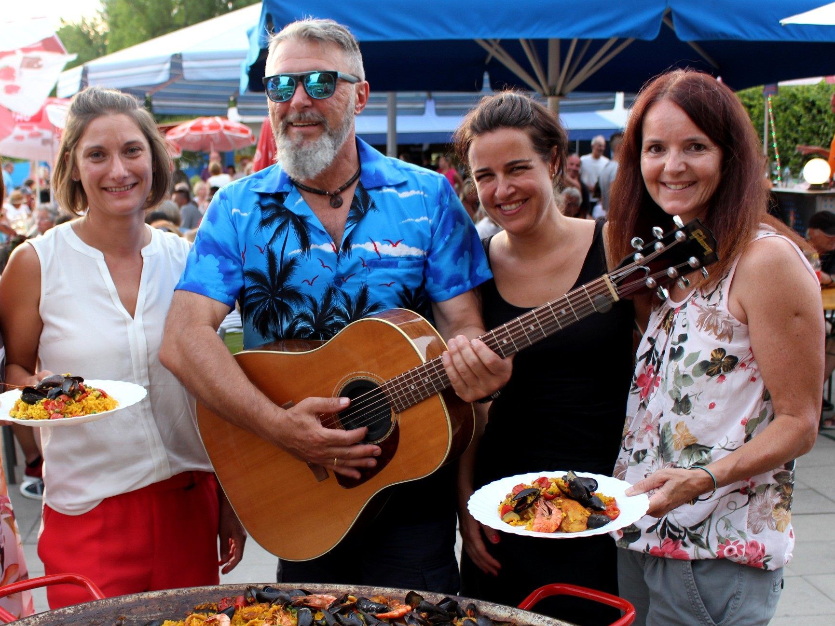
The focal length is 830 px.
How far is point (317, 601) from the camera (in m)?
2.10
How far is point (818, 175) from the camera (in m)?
8.24
